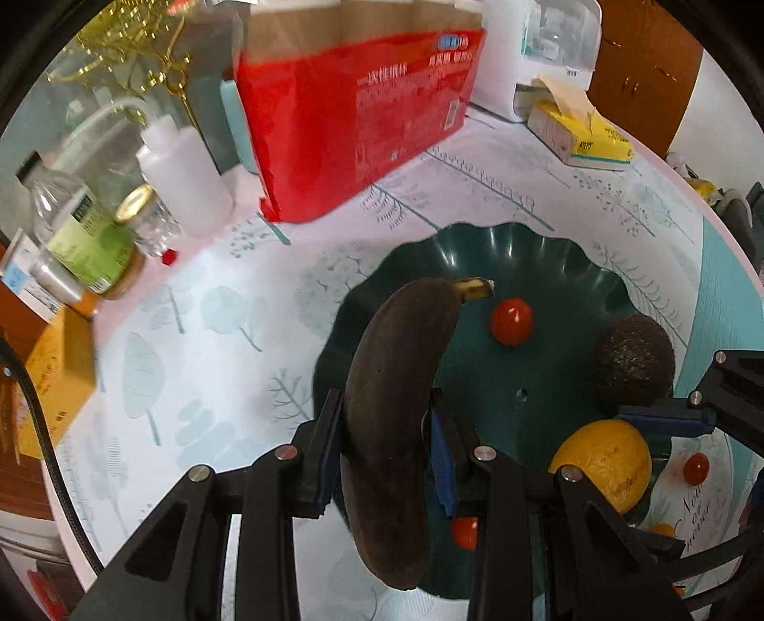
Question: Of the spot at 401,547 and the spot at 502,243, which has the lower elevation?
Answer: the spot at 502,243

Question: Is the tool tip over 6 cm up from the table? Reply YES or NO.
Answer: NO

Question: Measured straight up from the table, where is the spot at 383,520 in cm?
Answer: about 6.4 cm

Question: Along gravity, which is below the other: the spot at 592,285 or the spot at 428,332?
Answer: the spot at 592,285

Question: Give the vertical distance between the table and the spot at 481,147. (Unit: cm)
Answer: about 0.0 cm

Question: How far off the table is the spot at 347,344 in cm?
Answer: about 2.3 cm

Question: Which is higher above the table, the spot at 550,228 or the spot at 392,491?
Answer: the spot at 392,491

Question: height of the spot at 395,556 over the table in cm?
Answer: about 6.0 cm

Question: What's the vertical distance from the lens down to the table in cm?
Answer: about 17.3 cm

